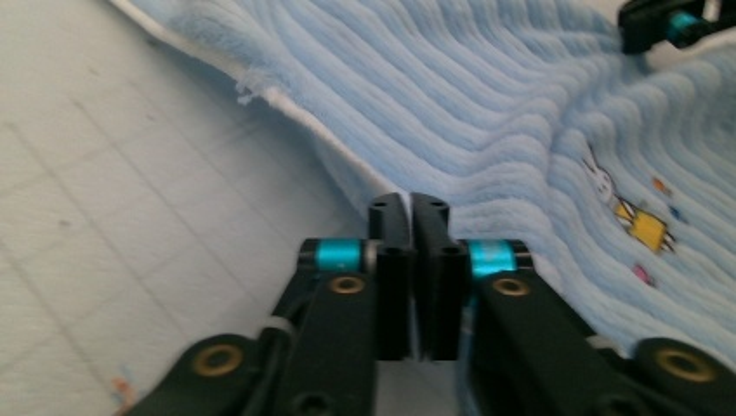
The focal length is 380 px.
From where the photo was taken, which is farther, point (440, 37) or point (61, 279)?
point (440, 37)

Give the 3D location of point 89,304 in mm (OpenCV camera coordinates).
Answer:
(-75, 26, 100)

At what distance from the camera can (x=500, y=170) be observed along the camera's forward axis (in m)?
0.13

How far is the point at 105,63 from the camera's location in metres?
0.14

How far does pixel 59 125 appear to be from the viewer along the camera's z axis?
126 mm

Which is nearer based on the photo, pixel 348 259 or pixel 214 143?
pixel 348 259

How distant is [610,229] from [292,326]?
137 millimetres

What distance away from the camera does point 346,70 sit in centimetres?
16.7

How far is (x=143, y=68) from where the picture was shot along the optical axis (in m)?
0.15

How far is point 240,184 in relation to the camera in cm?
13.1

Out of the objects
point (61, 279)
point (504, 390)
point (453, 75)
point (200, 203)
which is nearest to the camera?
point (504, 390)

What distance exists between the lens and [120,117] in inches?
5.27

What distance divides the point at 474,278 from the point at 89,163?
0.407 feet

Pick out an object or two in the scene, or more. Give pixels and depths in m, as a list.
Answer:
- towel (486, 104): 0.176 m

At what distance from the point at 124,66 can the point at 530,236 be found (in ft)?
0.53

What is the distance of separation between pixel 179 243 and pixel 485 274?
9.0 centimetres

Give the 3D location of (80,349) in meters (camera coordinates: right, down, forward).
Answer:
(-0.073, 0.036, 0.094)

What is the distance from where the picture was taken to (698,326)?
11.9cm
